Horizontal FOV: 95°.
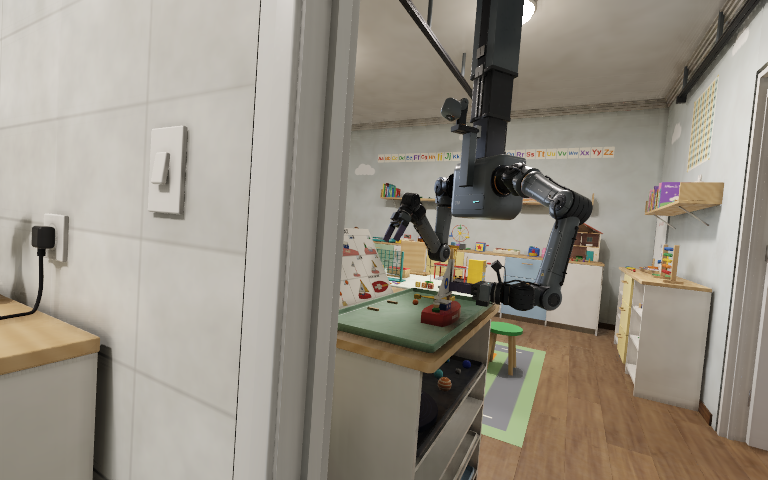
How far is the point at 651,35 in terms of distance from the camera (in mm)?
2781

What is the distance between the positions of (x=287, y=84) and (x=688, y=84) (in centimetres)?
391.2

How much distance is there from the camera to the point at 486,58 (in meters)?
1.559

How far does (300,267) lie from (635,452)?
2188 mm

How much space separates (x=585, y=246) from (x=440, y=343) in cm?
390.2

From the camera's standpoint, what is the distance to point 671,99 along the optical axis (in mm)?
3808

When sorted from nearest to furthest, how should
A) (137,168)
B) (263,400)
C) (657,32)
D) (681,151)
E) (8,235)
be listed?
(263,400) → (137,168) → (8,235) → (657,32) → (681,151)

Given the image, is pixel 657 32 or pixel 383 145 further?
pixel 383 145

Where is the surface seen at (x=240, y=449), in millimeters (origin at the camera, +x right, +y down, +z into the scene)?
(-172, 252, 425)

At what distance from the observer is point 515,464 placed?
1.619 m

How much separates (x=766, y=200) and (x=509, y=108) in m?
1.575

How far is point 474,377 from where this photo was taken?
128.7 centimetres

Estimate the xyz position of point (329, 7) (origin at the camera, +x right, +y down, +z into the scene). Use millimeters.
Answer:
(-66, -282, 429)

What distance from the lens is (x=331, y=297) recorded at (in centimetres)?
46.3

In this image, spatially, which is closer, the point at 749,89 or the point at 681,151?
the point at 749,89

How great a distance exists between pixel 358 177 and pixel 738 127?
180.78 inches

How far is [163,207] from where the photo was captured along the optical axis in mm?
486

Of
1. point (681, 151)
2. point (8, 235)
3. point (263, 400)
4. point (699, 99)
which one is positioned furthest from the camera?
point (681, 151)

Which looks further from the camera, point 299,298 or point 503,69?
point 503,69

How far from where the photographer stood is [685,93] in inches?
124.80

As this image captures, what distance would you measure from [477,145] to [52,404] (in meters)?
1.580

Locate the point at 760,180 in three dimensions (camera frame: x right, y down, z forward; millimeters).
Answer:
(2031, -321, 1908)

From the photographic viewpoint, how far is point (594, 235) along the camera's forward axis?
4.209 metres
